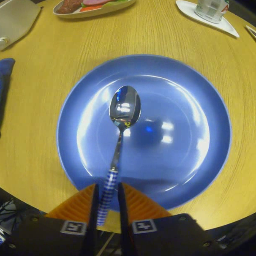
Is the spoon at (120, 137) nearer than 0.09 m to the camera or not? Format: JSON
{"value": false}

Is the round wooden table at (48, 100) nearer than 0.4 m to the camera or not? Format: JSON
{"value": true}

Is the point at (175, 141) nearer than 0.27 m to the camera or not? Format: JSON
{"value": true}

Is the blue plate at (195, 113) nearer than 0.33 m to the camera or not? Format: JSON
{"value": true}

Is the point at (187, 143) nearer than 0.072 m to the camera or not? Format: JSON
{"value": false}

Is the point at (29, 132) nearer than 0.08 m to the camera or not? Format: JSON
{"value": false}

